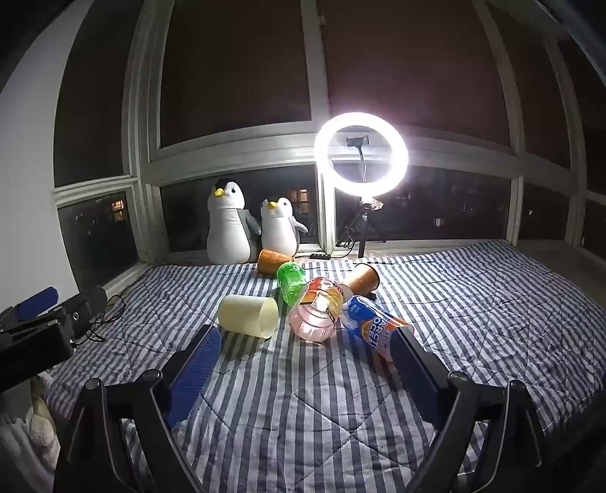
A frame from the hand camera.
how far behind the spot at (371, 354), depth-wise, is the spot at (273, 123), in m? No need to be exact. 0.32 meters.
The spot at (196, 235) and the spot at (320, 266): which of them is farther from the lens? The spot at (196, 235).
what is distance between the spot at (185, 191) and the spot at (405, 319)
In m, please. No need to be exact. 0.88 meters.
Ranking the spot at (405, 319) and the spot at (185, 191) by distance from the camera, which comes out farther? The spot at (185, 191).
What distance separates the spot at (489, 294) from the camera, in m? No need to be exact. 0.45 meters.
